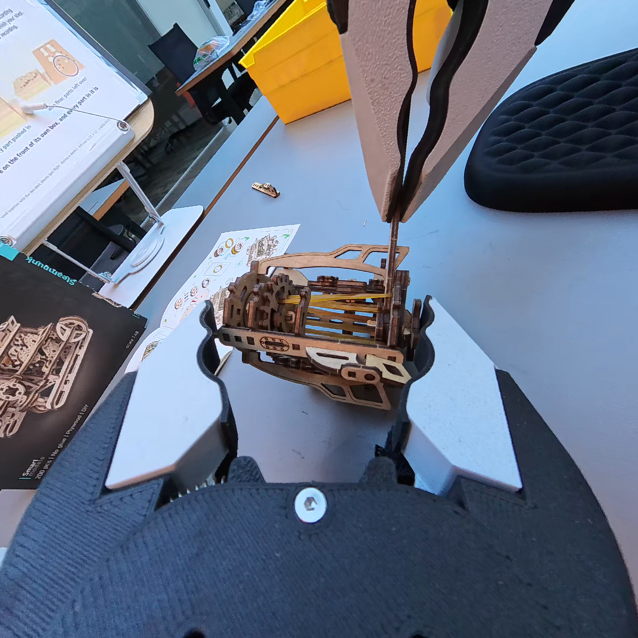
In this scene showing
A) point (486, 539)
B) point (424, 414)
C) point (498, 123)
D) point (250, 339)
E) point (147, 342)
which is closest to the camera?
point (486, 539)

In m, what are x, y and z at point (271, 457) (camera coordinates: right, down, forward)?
(-0.030, 0.088, 0.170)

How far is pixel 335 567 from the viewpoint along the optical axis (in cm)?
4.3

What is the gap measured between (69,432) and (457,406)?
1.266ft

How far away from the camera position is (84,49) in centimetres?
32.8

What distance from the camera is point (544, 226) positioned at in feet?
0.53

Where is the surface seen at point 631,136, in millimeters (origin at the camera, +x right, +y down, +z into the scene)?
(169, -99, 145)

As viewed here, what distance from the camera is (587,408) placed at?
113 millimetres

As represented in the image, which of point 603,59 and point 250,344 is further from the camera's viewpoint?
point 603,59

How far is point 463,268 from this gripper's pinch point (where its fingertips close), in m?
0.10

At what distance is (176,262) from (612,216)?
0.45 metres

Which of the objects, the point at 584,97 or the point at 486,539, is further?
the point at 584,97

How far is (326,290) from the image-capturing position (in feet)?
0.46

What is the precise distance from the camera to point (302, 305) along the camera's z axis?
114mm

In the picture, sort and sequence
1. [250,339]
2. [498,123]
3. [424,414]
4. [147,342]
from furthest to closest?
[147,342], [498,123], [250,339], [424,414]

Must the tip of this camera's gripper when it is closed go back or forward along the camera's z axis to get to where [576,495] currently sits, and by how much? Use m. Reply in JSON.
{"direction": "back", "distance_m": 0.098}

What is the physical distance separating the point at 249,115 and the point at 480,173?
652 millimetres

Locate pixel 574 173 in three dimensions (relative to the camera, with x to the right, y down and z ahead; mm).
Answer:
(142, -81, 149)

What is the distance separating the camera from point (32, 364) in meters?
0.26

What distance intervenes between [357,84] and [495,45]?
0.04 meters

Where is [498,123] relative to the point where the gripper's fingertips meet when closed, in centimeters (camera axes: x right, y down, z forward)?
(13.4, -13.1, 4.6)

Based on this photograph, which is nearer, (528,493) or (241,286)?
(528,493)

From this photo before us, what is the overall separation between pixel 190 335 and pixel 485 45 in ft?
0.45

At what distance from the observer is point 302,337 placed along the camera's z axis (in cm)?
11.2

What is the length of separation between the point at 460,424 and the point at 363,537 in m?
0.04

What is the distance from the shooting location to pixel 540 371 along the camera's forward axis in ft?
0.42

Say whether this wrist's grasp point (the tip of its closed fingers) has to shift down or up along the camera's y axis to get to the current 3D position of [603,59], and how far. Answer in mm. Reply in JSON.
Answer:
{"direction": "up", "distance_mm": 158}
